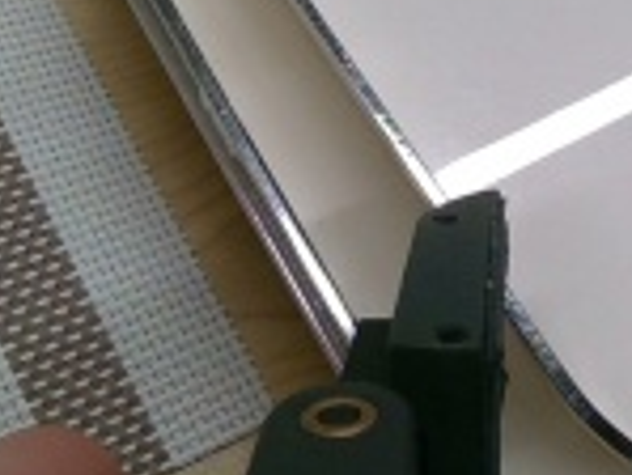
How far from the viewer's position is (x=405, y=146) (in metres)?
0.131

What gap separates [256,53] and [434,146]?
0.030 m

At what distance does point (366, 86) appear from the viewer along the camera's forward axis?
0.442 feet

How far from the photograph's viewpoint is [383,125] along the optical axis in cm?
13.2

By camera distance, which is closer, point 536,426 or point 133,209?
point 536,426

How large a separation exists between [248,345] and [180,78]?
3.7cm

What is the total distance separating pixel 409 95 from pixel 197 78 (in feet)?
0.124

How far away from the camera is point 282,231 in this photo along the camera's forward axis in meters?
0.121

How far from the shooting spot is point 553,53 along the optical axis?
158mm

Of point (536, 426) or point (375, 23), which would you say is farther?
point (375, 23)

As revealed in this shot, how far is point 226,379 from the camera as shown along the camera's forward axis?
4.93 inches

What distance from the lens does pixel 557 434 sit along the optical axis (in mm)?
111

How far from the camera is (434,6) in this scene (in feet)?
0.515

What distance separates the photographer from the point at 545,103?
0.153m

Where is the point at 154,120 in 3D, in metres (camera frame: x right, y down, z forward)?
(-0.022, -0.017, 0.142)

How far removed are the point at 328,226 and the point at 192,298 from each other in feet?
0.068

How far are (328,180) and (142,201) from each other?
2.6 centimetres

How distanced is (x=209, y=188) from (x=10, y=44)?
1.38 inches

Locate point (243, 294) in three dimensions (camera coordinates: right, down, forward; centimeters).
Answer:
(-0.9, 0.8, 13.1)

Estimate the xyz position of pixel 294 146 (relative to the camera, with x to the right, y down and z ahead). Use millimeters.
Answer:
(-2, -13, 138)
